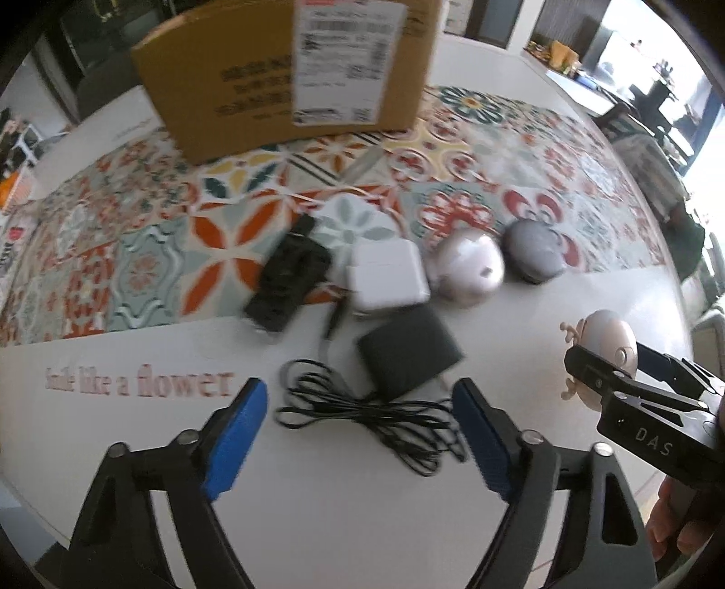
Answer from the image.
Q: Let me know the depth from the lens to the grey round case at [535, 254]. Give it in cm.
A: ~17.5 cm
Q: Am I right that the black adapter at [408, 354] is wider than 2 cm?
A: yes
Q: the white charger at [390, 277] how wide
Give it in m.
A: ~0.047 m
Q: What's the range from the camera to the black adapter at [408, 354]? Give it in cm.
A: ~15.1 cm
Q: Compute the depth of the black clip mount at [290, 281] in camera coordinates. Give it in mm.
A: ~164 mm
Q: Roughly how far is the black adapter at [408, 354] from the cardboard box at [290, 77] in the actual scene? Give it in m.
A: ~0.221 m
